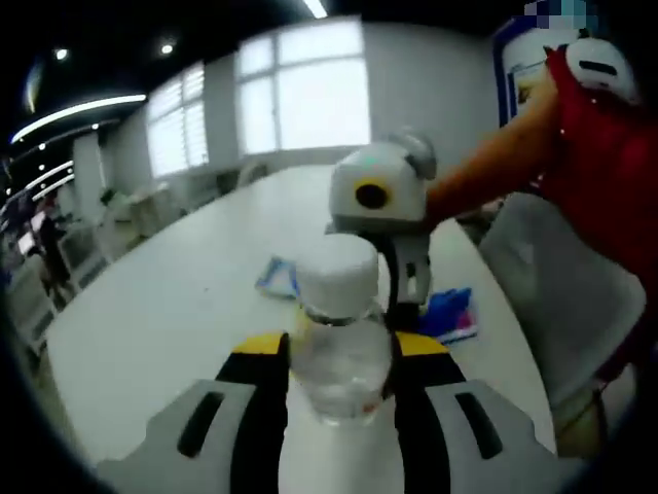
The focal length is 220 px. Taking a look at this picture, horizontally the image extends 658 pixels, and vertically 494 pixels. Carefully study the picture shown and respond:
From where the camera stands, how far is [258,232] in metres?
0.650

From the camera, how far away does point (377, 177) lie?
133 mm

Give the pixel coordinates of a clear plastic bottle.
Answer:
(337, 355)

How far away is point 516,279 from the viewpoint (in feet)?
1.057

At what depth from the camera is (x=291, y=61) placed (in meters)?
1.968

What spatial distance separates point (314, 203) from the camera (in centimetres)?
88.5

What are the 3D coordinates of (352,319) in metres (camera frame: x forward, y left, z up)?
(0.084, -0.006, -0.031)

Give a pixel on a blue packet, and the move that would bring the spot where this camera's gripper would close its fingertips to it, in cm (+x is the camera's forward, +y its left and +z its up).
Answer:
[449, 314], offset (15.5, -16.8, -5.6)

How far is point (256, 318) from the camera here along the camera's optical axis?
32.6cm

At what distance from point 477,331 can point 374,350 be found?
0.274 metres

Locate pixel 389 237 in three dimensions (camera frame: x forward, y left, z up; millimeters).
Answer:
(174, -42, 4)

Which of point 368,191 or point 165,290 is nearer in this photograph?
point 368,191

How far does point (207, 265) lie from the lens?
0.481 meters

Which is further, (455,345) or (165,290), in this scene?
(165,290)

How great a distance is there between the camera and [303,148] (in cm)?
248.9

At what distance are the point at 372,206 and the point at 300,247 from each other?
0.415 meters

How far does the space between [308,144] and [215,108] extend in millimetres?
1604

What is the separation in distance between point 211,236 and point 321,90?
7.623 feet

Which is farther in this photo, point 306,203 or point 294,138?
point 294,138
